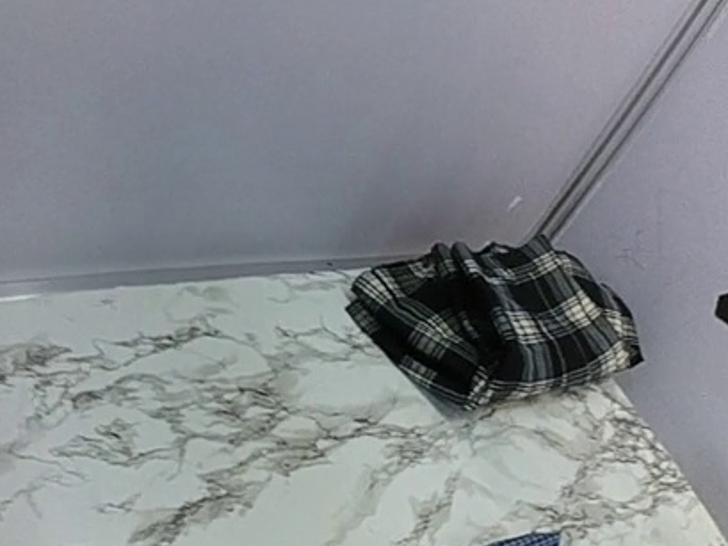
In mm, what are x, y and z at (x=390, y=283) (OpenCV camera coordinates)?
(30, 12, 667)

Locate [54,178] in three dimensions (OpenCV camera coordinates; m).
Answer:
(-0.253, -0.082, 0.446)

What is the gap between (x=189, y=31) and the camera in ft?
1.39

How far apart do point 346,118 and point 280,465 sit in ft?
1.07

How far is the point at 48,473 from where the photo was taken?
14.70 inches

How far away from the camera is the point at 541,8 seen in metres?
0.59

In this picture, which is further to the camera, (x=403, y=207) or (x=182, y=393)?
(x=403, y=207)

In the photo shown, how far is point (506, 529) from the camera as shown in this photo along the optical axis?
0.52m

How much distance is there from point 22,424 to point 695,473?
0.81m

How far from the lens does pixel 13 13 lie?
0.34 m

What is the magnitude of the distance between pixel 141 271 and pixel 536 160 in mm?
534

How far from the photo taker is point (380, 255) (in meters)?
0.76

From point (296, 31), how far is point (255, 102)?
73 millimetres

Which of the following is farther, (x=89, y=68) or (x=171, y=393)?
(x=171, y=393)

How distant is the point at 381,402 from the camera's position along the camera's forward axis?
0.57m

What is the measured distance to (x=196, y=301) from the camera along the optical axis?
0.56m

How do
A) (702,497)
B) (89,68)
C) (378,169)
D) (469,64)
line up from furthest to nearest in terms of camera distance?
1. (702,497)
2. (378,169)
3. (469,64)
4. (89,68)

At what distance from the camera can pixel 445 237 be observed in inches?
32.25

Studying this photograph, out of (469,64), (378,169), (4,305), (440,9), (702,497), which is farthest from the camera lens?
(702,497)

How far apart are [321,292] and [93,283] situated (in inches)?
9.64

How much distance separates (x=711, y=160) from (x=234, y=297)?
649 millimetres

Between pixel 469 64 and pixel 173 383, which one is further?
pixel 469 64

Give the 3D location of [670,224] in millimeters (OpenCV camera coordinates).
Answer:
(437, -75, 784)
